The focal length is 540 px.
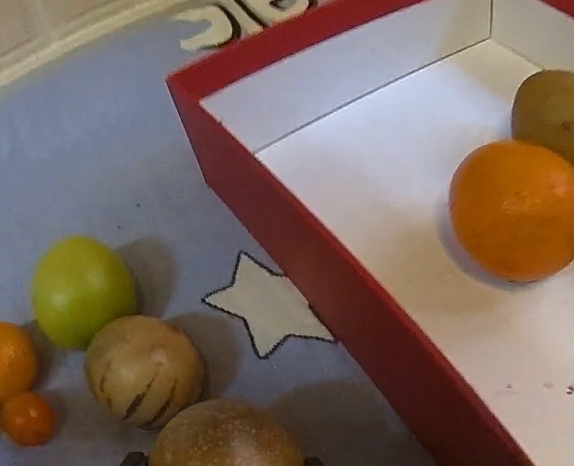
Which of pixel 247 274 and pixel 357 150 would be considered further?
pixel 357 150

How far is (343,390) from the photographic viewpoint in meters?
0.197

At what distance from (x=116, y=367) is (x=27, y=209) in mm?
149

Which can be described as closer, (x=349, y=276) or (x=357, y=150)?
(x=349, y=276)

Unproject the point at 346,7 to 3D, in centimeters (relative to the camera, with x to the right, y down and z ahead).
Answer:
(3.2, -11.5, 25.9)

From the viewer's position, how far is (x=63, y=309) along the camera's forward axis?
0.662 feet

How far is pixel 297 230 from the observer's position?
0.182m

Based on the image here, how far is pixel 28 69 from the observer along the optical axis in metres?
0.367

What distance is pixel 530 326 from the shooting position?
20.3 centimetres

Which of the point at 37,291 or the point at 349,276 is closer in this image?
the point at 349,276

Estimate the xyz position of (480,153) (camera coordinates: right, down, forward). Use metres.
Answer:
(0.076, -0.034, 0.205)

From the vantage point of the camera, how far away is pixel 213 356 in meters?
0.212

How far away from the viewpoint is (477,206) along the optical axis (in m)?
0.197

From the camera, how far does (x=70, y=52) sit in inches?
14.68

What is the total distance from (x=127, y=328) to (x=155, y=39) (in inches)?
9.84

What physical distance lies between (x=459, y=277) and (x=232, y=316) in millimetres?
97

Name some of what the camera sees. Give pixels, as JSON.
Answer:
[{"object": "red box", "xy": [297, 273]}]

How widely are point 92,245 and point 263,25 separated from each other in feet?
0.730
